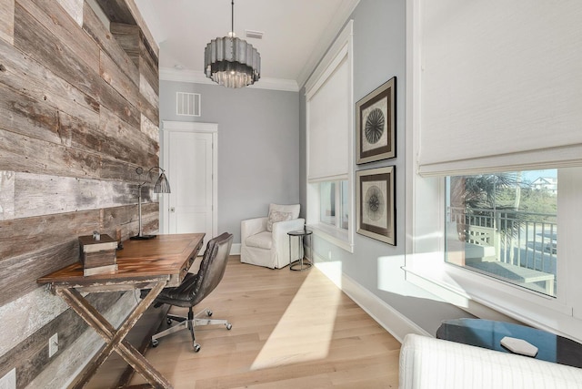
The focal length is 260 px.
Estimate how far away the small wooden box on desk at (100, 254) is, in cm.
139.9
